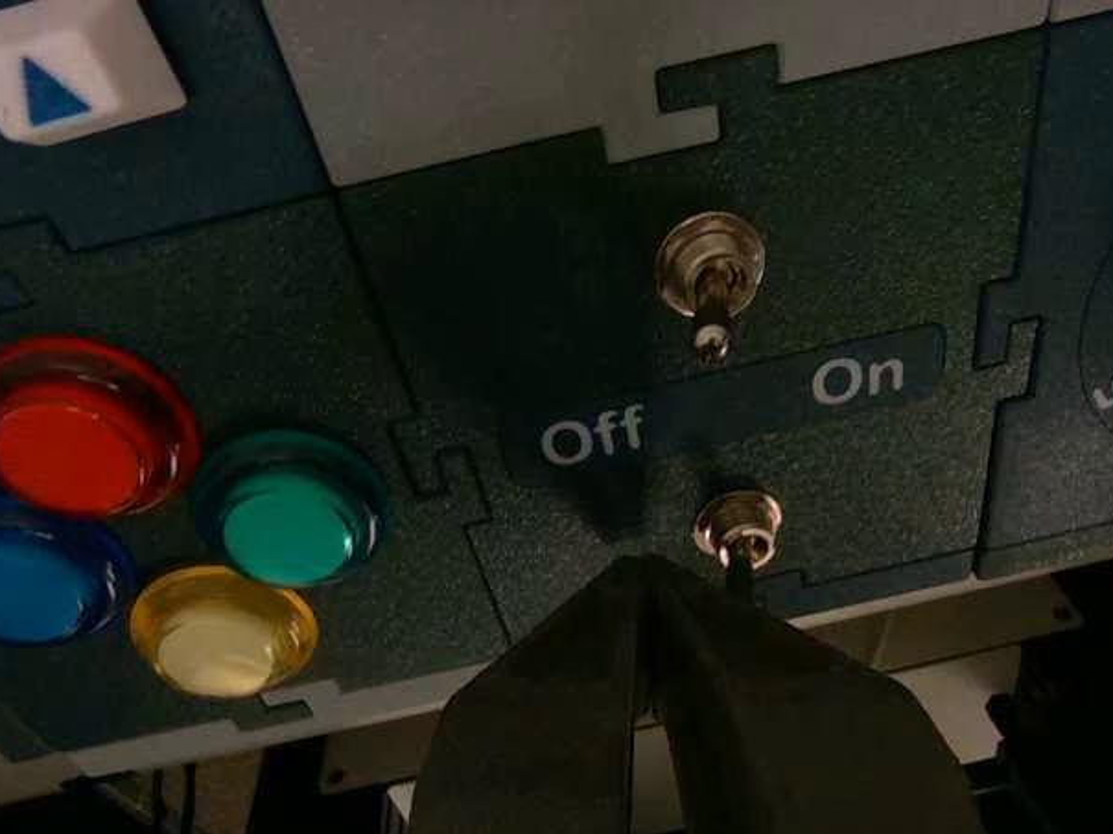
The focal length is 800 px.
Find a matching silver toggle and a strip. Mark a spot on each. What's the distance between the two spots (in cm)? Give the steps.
Matching silver toggle: pixel (712, 267), depth ≈ 11.7 cm
Strip: pixel (725, 404), depth ≈ 13.8 cm
Gap across the image ≈ 2.0 cm
Depth gap = 13.8 - 11.7 = 2.1 cm
Total distance = √(gap across the image² + depth gap²) = √(2.0² + 2.1²) = 2.9 cm
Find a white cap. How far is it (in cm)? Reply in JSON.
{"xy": [70, 70], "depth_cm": 8.7}
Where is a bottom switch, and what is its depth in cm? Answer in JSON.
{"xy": [739, 527], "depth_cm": 14.7}
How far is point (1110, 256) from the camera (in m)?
0.132
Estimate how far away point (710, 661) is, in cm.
9.6
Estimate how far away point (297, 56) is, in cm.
10.0
